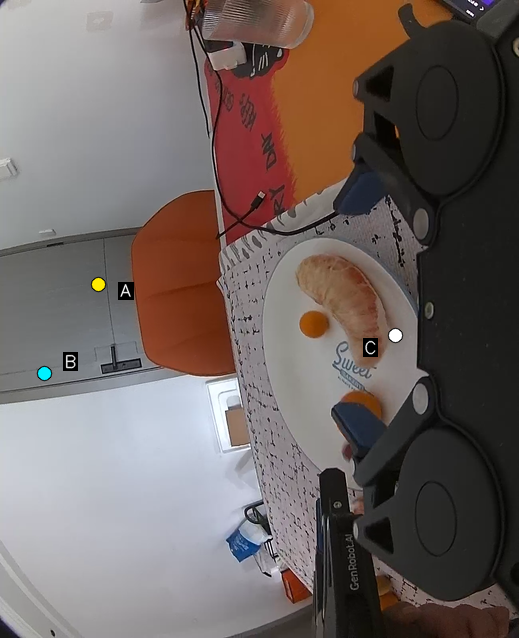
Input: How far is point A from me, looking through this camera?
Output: 147.8 centimeters.
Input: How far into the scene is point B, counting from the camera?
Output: 129.8 centimeters.
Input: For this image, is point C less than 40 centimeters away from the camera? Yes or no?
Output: Yes.
